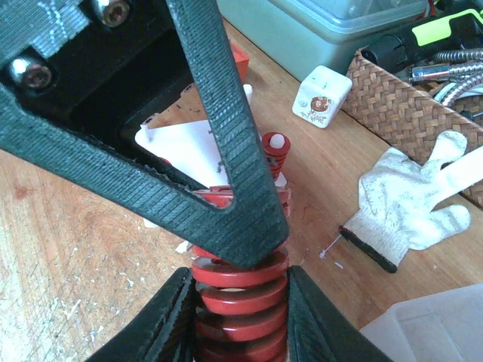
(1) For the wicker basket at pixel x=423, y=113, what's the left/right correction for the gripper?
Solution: Right 22.0 cm.
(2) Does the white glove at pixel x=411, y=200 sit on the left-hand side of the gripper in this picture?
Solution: No.
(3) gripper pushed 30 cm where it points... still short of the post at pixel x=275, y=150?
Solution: No.
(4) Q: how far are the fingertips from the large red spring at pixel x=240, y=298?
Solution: 1.9 cm.
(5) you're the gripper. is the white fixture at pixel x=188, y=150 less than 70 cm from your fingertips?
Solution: Yes.
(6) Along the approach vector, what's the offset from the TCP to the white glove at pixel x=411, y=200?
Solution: 22.5 cm.
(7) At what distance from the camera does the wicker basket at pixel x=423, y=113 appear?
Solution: 35.7 cm.
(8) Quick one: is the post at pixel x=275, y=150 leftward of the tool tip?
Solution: No.
